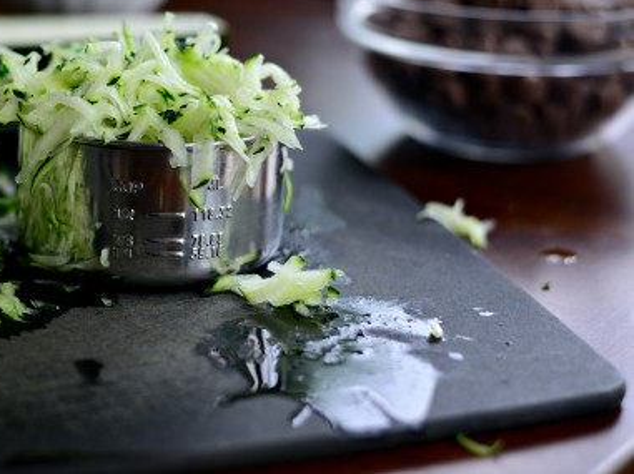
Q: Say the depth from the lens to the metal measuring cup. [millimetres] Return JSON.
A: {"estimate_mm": 635}
